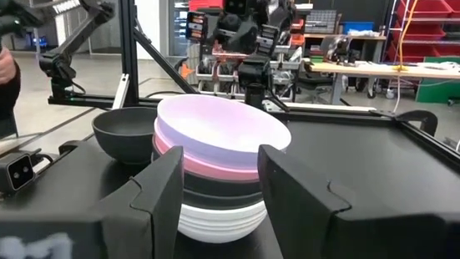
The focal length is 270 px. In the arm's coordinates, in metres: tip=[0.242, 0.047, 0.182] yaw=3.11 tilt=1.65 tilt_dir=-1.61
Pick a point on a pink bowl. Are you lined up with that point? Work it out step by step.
Pink bowl: pixel (195, 166)
Spot straight below the gripper: below the picture
Error right in the picture ≈ -0.008 m
Error up in the picture ≈ 0.128 m
Picture right, in the arm's axes = (cos(yaw), sin(yaw)) = (cos(3.11), sin(3.11)) = (-1.000, 0.032)
Picture up, in the arm's axes = (-sin(yaw), cos(yaw)) = (-0.032, -1.000)
Move = error right × picture right + error up × picture up = -0.008 × (-1.000, 0.032) + 0.128 × (-0.032, -1.000) = (0.004, -0.128) m
Target = tip + move = (0.242, 0.047) + (0.004, -0.128) = (0.246, -0.081) m
Distance to move = √(0.004² + (-0.128)²) = 0.128 m
Lined up (within 0.02 m)? 0.128 ≥ 0.02, so no
